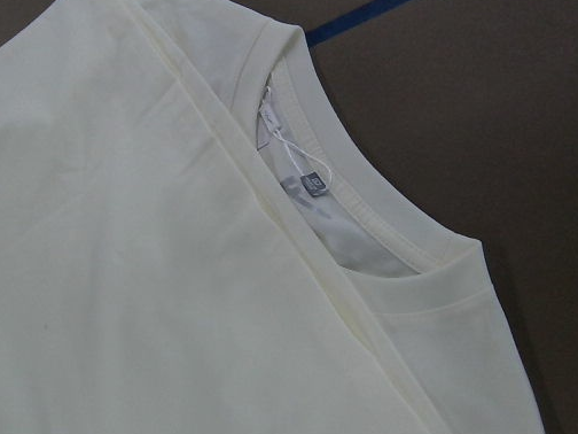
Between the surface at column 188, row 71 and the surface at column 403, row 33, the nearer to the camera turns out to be the surface at column 403, row 33.
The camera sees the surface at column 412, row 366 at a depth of 11 inches.
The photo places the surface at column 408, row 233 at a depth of 11 inches.
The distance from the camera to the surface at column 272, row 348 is 12 inches.
